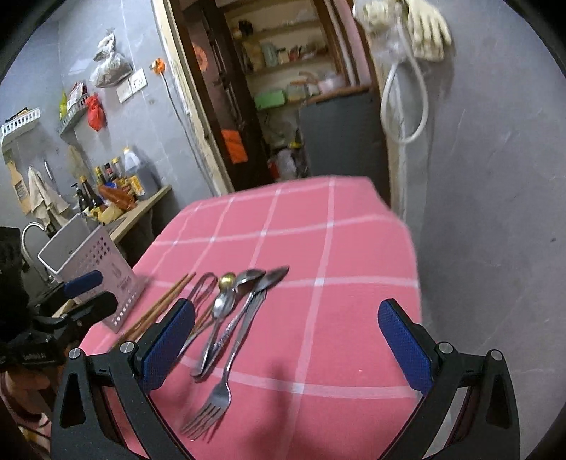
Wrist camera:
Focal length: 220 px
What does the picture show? A kitchen with utensils, including a fork and spoons, on a pink surface with light grid lines, seen between dark gripper parts.
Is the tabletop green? No, it's pink.
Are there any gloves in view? Yes, there are pale gloves hanging at the top right.
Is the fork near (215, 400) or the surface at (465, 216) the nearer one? The fork near (215, 400) is closer to the camera.
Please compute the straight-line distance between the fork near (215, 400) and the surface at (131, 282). Approximately 0.249 metres.
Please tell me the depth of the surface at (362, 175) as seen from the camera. Roughly 1.148 metres from the viewpoint.
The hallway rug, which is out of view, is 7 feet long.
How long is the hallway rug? 7 feet
